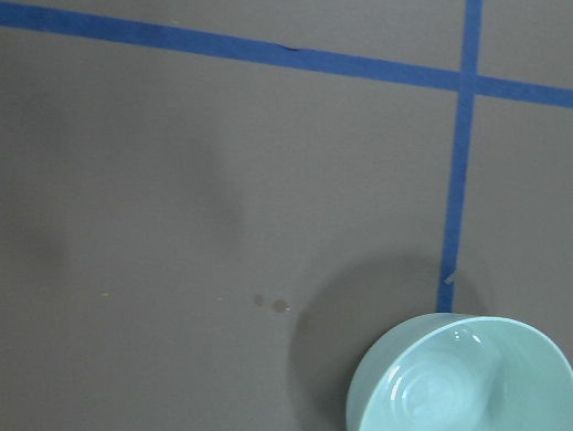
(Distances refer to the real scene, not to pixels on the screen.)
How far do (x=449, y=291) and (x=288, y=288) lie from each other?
0.089 meters

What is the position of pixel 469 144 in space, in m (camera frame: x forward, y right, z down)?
(0.266, 0.096, -0.037)

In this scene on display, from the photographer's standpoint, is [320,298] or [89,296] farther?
[320,298]

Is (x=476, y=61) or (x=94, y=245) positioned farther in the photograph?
(x=476, y=61)

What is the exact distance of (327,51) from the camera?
244 millimetres

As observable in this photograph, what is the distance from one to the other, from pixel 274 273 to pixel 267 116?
0.248 ft

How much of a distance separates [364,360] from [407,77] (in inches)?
5.64

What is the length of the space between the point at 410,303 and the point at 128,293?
0.463 ft

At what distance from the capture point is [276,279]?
25.2 cm

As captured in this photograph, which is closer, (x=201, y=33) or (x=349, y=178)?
(x=201, y=33)

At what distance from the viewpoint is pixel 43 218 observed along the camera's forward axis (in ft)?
0.744

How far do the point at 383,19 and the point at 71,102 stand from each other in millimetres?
149

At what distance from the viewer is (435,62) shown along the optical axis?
10.10 inches

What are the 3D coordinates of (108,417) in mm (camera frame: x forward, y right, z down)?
(242, -83, 94)

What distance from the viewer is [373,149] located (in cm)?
25.5

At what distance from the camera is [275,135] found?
24.4 centimetres

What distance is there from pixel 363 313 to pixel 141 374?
0.112 metres

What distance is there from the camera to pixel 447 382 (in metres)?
0.273

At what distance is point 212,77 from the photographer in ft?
0.771

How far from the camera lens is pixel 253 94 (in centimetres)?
24.0

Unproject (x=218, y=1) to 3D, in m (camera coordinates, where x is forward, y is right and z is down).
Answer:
(0.232, -0.031, -0.096)
